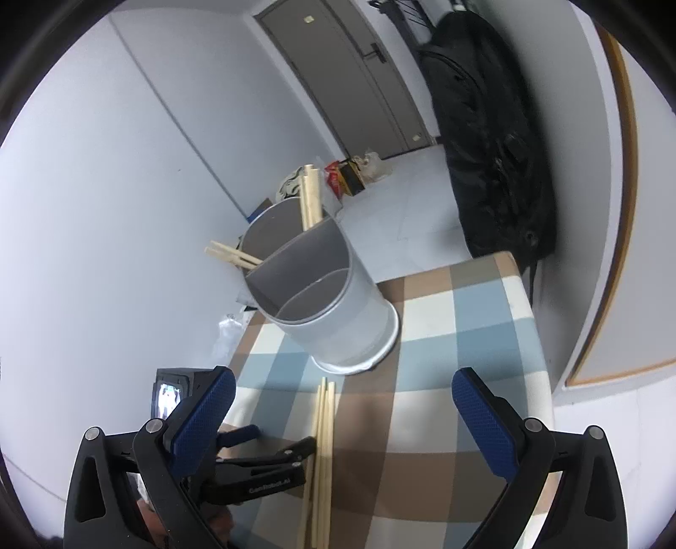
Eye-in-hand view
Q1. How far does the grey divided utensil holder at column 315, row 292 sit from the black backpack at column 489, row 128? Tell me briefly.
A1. Looks like 28.0 centimetres.

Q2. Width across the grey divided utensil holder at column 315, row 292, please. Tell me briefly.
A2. Somewhere near 9.8 centimetres.

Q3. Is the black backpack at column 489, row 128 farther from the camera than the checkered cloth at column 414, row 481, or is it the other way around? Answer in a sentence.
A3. The more distant is the black backpack.

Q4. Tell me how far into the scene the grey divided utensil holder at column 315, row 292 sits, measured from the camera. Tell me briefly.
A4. 24.0 centimetres, roughly.

